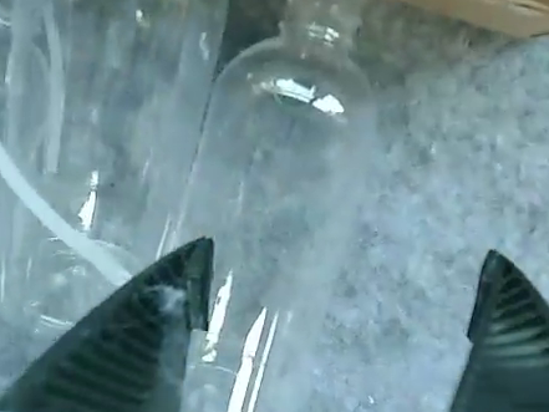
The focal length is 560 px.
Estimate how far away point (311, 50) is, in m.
0.155
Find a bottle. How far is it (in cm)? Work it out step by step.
Location: (275, 186)
Edges: (187, 197), (352, 241)
Size in the image = √((352 - 187)² + (241 - 197)²) = 171 px
True size ≈ 4.9 cm
Depth = focal length × true size / size in the image = 560 × 4.9 / 171 = 16.0 cm
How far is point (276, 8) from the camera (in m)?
0.156
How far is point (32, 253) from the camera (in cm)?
16.3
